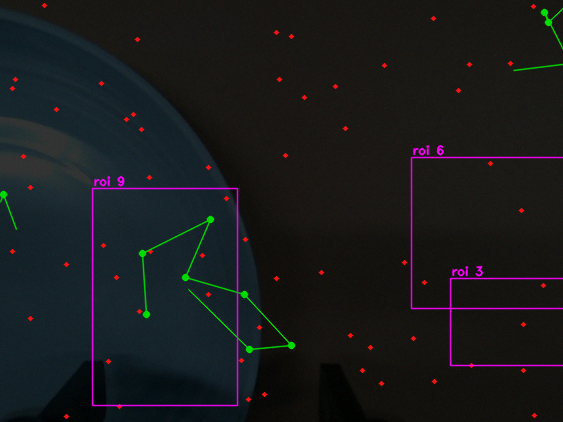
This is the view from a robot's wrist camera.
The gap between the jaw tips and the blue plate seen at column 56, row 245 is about 7.8 centimeters.
